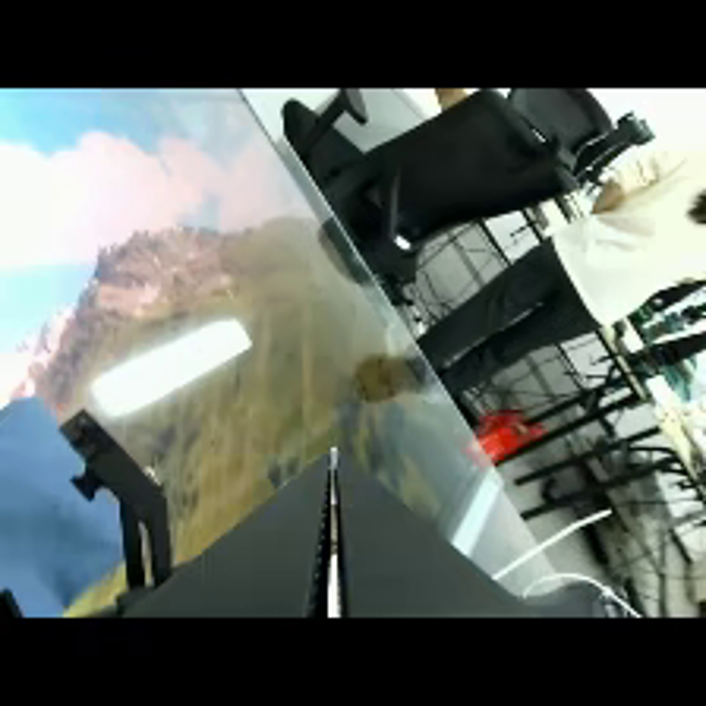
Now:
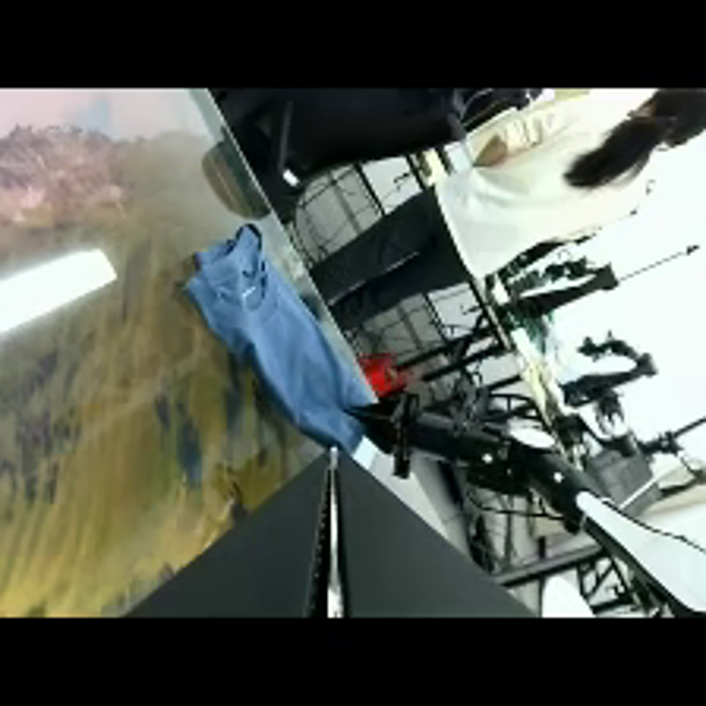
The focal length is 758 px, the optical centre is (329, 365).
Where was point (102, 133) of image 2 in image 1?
[212, 229]
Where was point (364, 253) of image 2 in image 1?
[484, 309]
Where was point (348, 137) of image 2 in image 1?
[457, 199]
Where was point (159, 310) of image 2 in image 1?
[269, 384]
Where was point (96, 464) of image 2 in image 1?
[211, 530]
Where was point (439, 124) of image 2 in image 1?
[548, 179]
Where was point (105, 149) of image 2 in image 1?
[215, 243]
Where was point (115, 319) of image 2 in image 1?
[227, 395]
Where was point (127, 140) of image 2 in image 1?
[236, 231]
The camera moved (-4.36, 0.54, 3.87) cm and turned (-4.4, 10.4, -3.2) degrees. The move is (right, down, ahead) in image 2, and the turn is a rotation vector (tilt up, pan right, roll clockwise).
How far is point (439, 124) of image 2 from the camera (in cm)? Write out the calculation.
Match in image 1: (548, 179)
Lens distortion: small
Without the rotation = (548, 179) rotated by (4.4, -10.4, 3.2) degrees = (419, 133)
Disparity in x = 419 - 439 = -20 px
Pixels from centre = 419 - 329 = 90 px
Depth = (focal length * move right - pixels from centre * move ahead) / disparity = (758 * (-4.36) - 90 * 3.87) / (-20) = (-3304.88 - 348.3) / (-20) = -3653.18 / (-20) = 182.7 cm
